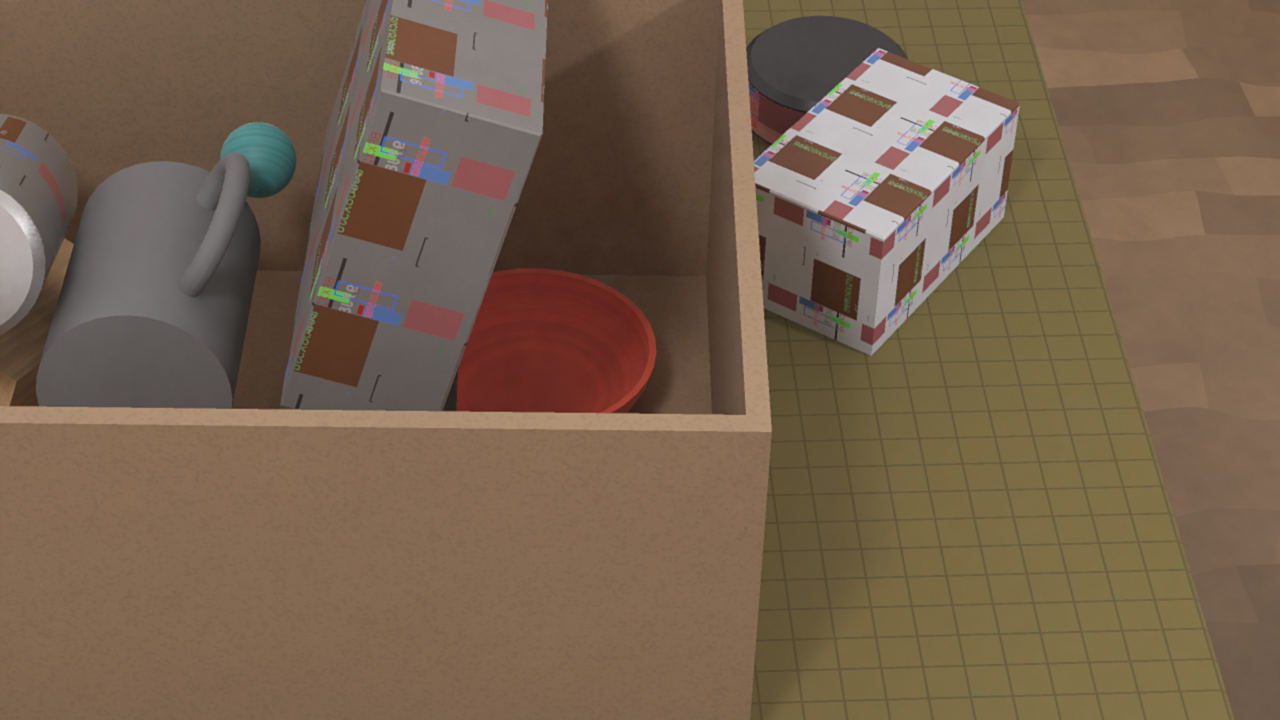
Query: Please compute the straight-line distance between the mug at 156,291 and the box at 414,199.
Result: 13.0 centimeters
Query: Find the depth of the box at 414,199.
Result: 98.0 centimeters
Query: Which is at less depth: the mug at 156,291 or the bowl at 554,347?
Result: The mug
